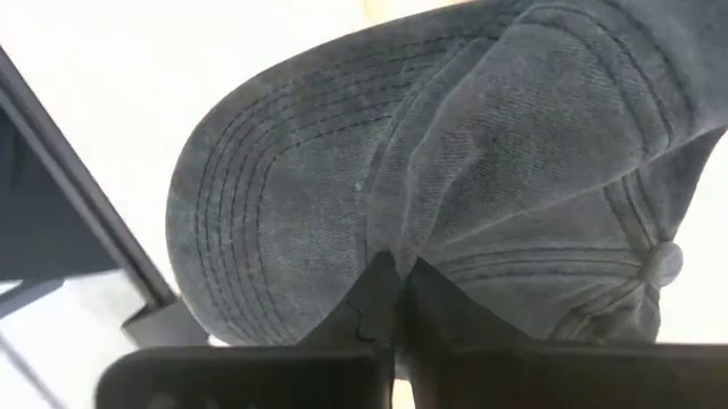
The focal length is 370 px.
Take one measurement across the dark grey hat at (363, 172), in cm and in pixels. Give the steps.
True span ~ 15.7 cm
Endpoints: (175, 174), (701, 169)
Span in pixels = sqrt((701 - 175)**2 + (174 - 169)**2) = 526 px
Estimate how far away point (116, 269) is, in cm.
21.1
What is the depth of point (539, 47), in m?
0.092
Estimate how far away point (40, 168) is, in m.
0.200
